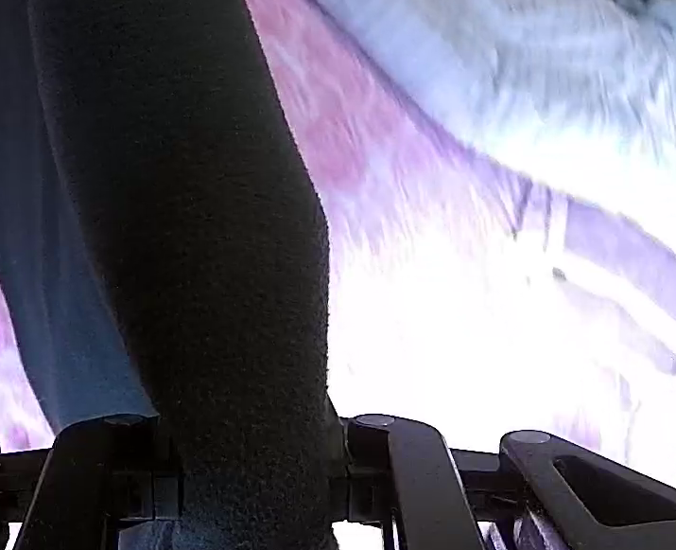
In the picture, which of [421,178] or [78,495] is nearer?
[78,495]

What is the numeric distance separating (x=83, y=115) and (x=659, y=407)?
1185mm

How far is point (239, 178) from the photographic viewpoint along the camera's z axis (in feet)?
0.31

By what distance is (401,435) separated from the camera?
0.321 ft

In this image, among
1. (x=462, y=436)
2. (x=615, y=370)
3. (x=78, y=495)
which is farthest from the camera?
(x=615, y=370)

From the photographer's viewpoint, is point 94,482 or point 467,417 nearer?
point 94,482

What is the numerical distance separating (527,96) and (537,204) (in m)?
0.16

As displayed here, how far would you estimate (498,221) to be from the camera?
982 mm

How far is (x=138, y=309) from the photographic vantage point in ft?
0.31

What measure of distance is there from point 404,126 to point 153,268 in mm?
824

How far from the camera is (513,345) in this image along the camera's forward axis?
910 mm

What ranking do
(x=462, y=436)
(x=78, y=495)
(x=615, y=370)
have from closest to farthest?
(x=78, y=495) < (x=462, y=436) < (x=615, y=370)

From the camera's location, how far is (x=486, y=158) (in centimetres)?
101.1

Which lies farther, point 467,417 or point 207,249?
point 467,417

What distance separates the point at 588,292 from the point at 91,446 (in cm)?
99.5

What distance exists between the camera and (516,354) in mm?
905

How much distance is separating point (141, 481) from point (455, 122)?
3.030 ft

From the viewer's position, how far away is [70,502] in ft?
0.24

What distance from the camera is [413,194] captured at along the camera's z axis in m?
0.85

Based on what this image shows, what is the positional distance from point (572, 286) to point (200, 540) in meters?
0.98

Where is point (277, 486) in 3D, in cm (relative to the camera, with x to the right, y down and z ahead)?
(-0.8, 2.9, 9.3)

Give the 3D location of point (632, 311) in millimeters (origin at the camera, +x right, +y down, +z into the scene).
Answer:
(440, 60, 991)

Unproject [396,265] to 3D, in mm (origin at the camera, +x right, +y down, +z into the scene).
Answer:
(65, -10, 779)
